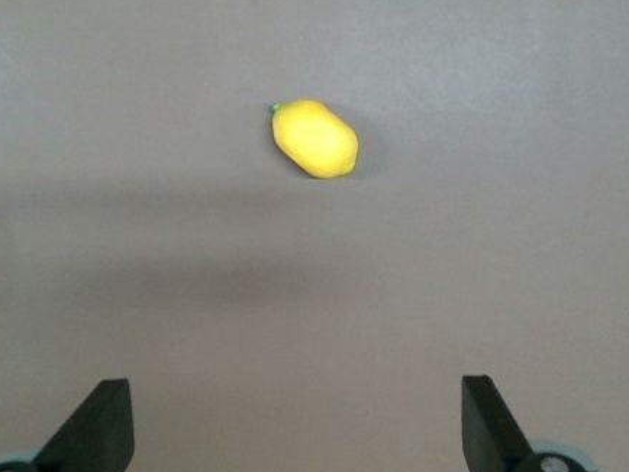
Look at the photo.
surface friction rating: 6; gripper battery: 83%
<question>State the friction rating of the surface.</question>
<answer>6</answer>
<question>Figure out the distance from the fingertips to the yellow lemon seen at <316, 139>.</question>
<answer>34.0 cm</answer>
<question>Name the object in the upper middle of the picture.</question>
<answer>A yellow lemon</answer>
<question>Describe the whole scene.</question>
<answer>A yellow lemon with a small green tip lies on a plain grey surface, with soft shadows across it. Two black gripper fingers reach in from the bottom left and bottom right corners, and nothing is held between them.</answer>
